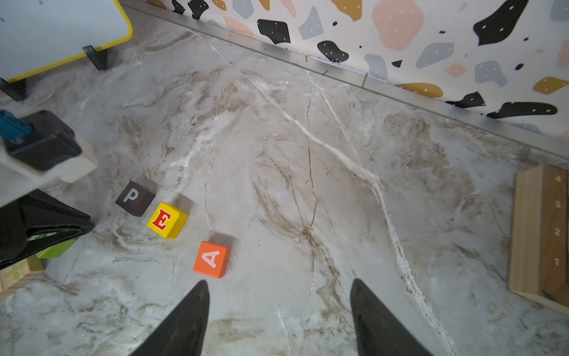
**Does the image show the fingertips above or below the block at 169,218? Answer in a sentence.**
In the image, the fingertips are below the block at 169,218.

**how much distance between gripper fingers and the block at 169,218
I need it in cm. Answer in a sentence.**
The gap from the gripper tips to the block at 169,218 is around 17.7cm.

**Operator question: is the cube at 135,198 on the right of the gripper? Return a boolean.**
False

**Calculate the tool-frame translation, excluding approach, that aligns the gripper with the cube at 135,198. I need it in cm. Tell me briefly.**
Move 17.4cm left and 3.9cm down.

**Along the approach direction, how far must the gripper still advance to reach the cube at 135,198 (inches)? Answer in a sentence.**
The axial distance from the jaws to the cube at 135,198 is 5.4in.

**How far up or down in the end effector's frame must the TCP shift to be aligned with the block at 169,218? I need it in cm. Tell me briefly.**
Move 4.9cm down.

